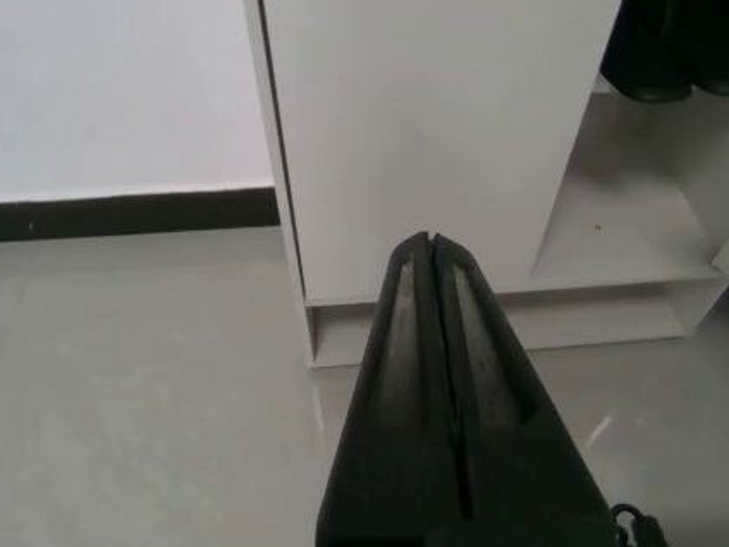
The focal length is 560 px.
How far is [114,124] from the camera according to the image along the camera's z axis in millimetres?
627

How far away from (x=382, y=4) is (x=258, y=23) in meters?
0.07

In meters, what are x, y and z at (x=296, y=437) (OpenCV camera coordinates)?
(-0.071, 0.173, 0.591)

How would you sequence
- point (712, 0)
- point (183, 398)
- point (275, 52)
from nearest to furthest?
point (275, 52) → point (712, 0) → point (183, 398)

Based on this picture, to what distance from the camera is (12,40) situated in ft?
1.82

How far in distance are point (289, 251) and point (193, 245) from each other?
0.979 feet

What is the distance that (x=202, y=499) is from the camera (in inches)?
21.78

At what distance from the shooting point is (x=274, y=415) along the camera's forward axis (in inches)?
23.86

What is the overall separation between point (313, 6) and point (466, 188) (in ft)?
0.61

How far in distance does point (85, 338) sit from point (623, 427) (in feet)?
2.03

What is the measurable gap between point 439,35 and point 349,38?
5.5 cm

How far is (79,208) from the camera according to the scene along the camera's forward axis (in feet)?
2.26

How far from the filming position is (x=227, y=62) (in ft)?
1.92

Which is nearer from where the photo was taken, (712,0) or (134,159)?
(712,0)

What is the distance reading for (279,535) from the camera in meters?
0.54

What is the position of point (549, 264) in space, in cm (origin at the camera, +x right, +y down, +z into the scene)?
(19.0, -0.9, 57.1)

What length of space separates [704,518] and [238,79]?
0.66m

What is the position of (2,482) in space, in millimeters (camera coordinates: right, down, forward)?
(-358, 207, 562)

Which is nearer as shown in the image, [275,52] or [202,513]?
[275,52]

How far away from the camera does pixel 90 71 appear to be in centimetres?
58.2

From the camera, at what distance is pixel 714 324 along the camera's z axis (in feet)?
2.27

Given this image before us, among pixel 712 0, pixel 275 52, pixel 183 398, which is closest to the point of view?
pixel 275 52

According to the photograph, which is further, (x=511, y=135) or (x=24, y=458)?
(x=24, y=458)
